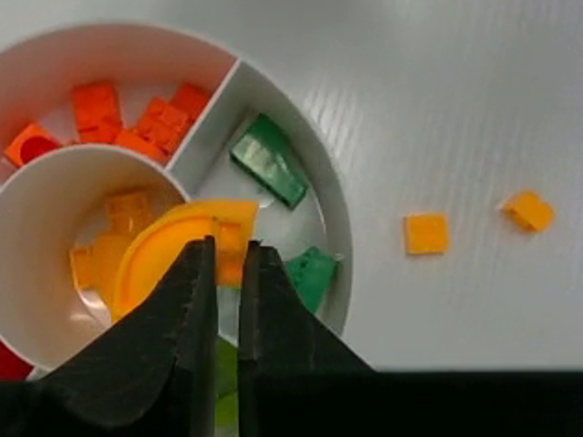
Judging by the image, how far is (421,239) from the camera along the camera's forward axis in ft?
0.997

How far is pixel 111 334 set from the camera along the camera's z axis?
97mm

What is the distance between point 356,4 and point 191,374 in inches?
10.18

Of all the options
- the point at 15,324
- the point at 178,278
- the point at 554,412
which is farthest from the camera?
the point at 15,324

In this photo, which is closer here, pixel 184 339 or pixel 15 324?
pixel 184 339

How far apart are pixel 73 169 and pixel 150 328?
121mm

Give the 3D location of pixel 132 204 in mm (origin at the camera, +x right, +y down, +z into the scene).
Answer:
(-58, -5, 263)

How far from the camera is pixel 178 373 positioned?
84mm

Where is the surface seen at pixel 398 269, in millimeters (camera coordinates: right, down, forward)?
(45, 21, 310)

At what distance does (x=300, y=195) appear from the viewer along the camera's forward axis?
0.880 feet

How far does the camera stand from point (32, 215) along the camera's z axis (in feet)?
0.691

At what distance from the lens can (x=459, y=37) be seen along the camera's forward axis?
31.8 cm

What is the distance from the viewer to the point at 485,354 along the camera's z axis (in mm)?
308

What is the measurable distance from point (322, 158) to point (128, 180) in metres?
0.066

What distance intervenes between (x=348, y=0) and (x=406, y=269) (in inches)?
4.73

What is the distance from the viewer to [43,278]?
0.227 metres

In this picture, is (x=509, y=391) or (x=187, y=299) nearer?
(x=509, y=391)

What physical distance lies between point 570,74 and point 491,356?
0.127 m

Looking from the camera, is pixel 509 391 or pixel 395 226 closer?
pixel 509 391

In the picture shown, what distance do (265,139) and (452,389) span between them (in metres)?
0.237

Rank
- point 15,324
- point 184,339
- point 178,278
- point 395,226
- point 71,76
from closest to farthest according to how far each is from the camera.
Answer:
1. point 184,339
2. point 178,278
3. point 15,324
4. point 71,76
5. point 395,226

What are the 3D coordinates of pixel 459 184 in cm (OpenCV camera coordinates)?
(7.2, -1.5, 31.3)

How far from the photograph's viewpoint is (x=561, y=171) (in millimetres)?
315
